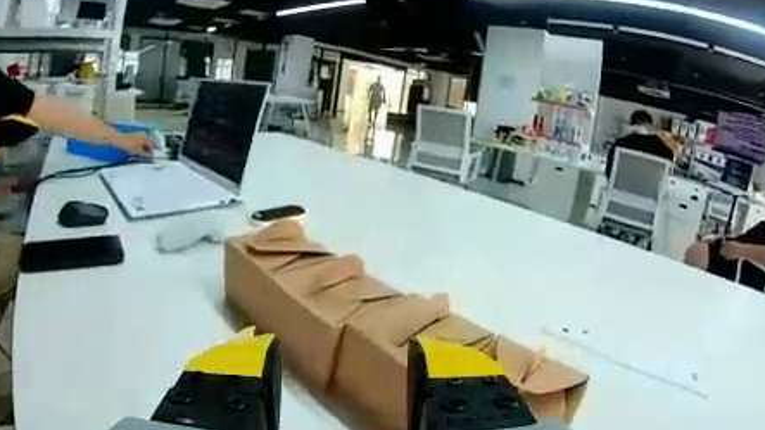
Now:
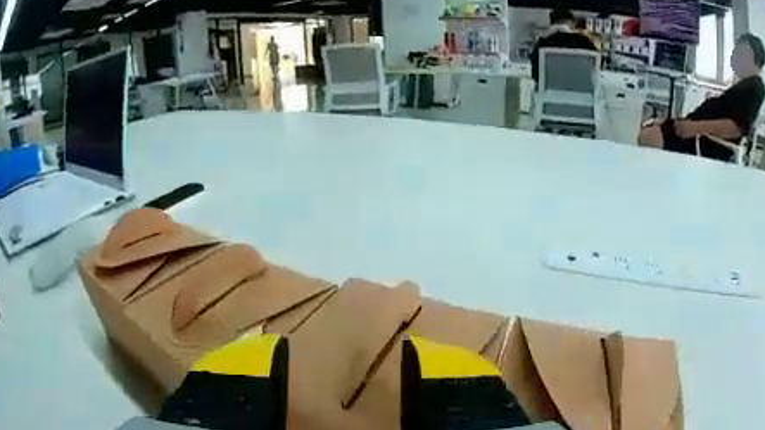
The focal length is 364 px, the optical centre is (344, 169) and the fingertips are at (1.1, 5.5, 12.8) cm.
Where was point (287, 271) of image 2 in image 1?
[374, 280]
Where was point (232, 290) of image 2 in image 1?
[344, 281]
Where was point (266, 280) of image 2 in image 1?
[363, 281]
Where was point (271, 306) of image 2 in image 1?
[366, 294]
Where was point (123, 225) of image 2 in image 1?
[276, 227]
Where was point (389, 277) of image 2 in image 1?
[429, 293]
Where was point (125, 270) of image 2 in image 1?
[269, 254]
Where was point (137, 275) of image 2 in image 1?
[278, 259]
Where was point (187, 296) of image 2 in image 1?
[319, 277]
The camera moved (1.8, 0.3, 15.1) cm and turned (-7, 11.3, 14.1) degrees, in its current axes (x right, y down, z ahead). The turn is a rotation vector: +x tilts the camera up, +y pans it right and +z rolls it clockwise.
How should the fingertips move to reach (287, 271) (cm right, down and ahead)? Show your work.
In image 1: (374, 280)
Lens distortion: small
Corrected for the turn = (374, 280) rotated by (7, -11.3, -14.1) degrees = (323, 231)
Shift in y = 231 - 271 = -40 px
Pixels from centre = 231 - 169 = 62 px
Depth = (focal length * move down - pixels from centre * move ahead) / shift = (364 * 0.3 - 62 * 15.1) / (-40) = (109.2 - 936.2) / (-40) = -827 / (-40) = 20.7 cm
Right of the camera ≈ -3.4 cm
Down from the camera ≈ 6.0 cm
From the fingertips = (right, down, depth) - fingertips = (-3.4, 6.0, 20.7) - (1.1, 5.5, 12.8) = (-4.5, 0.5, 7.9) cm
Would closing now pinch that exact spot? no
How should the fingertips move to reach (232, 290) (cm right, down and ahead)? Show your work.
In image 1: (344, 281)
Lens distortion: too large to triangulate
Depth ≈ 18.6 cm
Right of the camera ≈ -6.2 cm
Down from the camera ≈ 6.7 cm
From the fingertips = (right, down, depth) - fingertips = (-6.2, 6.7, 18.6) - (1.1, 5.5, 12.8) = (-7.3, 1.2, 5.8) cm
Would closing now pinch that exact spot? no
